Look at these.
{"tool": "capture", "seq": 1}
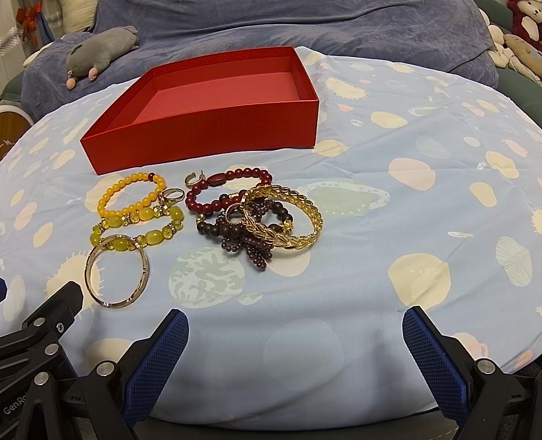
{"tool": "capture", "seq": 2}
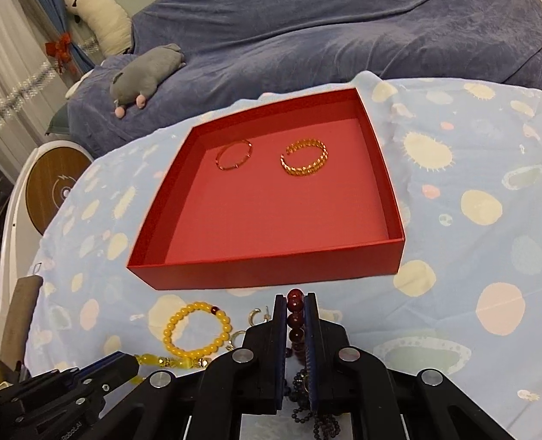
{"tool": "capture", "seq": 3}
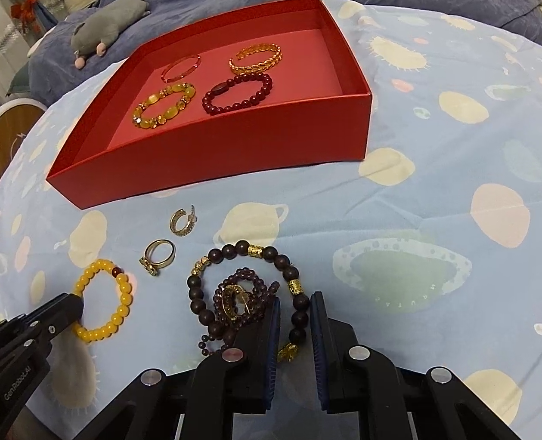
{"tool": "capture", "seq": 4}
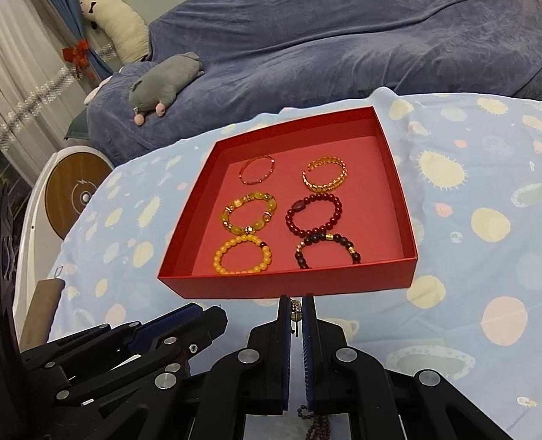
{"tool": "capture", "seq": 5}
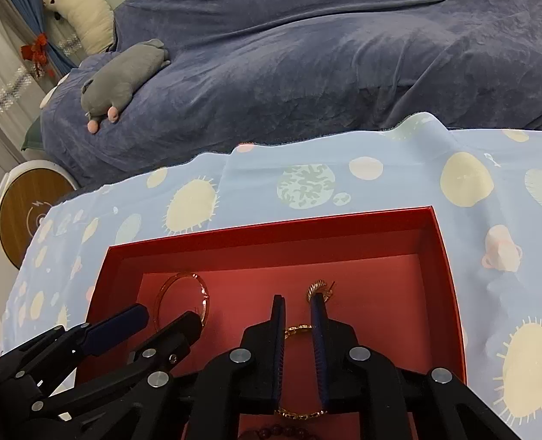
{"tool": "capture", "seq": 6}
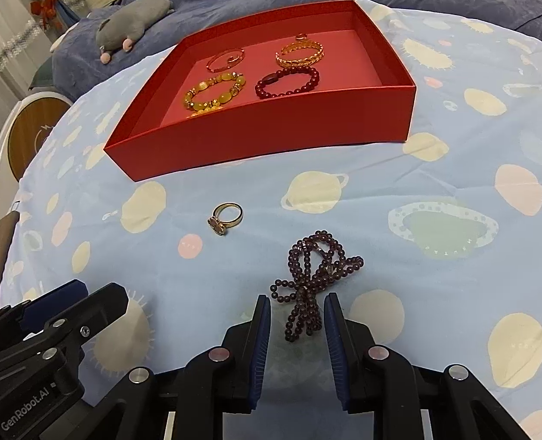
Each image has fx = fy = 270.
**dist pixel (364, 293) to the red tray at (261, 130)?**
12.3 cm

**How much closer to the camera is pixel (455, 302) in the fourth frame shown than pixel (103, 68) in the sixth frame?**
67.7 cm

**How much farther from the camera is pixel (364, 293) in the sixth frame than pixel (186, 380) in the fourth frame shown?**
6.0 cm

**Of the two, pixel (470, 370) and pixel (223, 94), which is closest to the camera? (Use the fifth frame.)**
pixel (470, 370)

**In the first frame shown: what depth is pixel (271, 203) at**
19.5 cm

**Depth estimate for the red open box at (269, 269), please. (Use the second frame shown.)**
19.8 cm

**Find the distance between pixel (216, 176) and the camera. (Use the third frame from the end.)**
38.7 cm

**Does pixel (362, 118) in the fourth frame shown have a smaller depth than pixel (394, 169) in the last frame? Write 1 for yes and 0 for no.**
0

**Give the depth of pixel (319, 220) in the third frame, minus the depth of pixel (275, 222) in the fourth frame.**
-16.7 cm

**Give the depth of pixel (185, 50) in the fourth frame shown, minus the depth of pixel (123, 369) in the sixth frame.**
112.7 cm

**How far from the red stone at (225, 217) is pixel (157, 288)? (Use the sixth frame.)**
6.9 cm

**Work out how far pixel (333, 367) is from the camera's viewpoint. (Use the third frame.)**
6.8 cm

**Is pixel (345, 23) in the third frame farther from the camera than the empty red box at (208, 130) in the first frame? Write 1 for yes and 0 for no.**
1

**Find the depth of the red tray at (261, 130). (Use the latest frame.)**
17.5 cm

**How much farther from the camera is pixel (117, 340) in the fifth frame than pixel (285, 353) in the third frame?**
2.8 cm

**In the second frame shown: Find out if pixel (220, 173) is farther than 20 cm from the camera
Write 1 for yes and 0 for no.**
1

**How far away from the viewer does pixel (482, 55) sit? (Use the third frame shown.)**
20.1 cm

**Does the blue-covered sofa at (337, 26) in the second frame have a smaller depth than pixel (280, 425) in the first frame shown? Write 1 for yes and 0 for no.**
0

